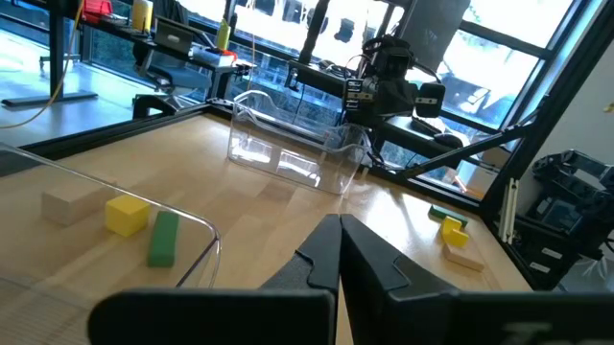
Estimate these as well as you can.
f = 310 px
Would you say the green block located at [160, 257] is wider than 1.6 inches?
no
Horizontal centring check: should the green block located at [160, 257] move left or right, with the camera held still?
right
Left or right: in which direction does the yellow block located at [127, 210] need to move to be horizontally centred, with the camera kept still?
right
